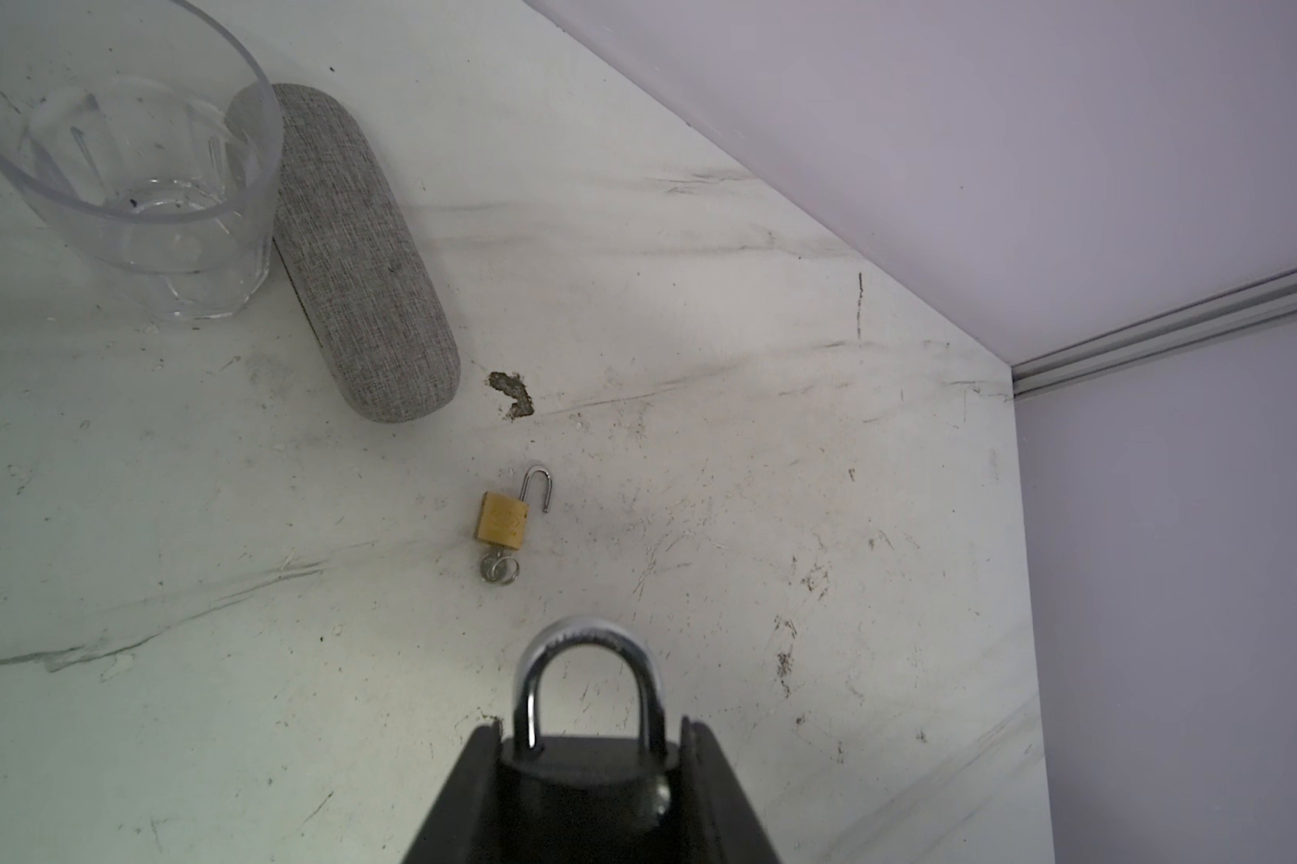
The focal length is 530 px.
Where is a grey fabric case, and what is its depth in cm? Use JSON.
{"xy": [361, 258], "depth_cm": 24.5}
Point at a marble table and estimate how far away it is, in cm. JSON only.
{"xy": [748, 484], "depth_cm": 38.4}
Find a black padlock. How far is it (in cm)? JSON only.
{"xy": [579, 801], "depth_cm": 7.7}
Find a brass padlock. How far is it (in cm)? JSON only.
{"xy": [504, 517], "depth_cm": 28.0}
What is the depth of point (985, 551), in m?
0.520
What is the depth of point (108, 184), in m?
0.221
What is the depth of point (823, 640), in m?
0.387
